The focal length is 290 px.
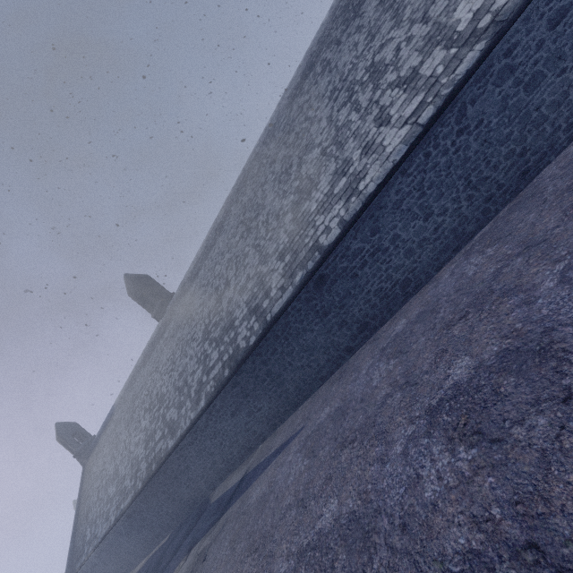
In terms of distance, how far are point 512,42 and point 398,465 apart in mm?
8914

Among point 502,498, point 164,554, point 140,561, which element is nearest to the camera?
point 502,498

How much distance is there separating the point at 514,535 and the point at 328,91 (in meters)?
12.5

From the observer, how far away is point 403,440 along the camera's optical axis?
4.60m

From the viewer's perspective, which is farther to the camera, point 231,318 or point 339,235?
point 231,318

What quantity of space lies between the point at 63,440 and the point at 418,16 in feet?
125

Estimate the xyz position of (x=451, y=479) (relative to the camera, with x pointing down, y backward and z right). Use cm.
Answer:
(228, -339, 196)

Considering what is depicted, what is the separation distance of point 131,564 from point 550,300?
2674 centimetres

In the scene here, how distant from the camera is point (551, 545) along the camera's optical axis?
226 centimetres

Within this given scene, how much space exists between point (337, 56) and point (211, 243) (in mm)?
10615

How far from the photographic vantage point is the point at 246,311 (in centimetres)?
1136

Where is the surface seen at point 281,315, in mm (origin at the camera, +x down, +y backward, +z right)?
(1005, -9898, -170)

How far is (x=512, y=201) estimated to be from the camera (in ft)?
23.2

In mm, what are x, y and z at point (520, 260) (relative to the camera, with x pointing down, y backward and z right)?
(-475, -5156, 4214)

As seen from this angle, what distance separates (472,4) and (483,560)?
10.5 metres

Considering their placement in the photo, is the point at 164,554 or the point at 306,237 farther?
the point at 164,554

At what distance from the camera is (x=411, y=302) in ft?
27.4

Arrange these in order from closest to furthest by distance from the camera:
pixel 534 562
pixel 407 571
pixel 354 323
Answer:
pixel 534 562
pixel 407 571
pixel 354 323

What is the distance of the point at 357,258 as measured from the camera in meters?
8.64

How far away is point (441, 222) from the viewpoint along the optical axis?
773cm

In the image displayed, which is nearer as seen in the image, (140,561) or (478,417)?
(478,417)

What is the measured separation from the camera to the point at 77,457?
26969 mm

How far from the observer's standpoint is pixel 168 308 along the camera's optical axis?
19516 mm
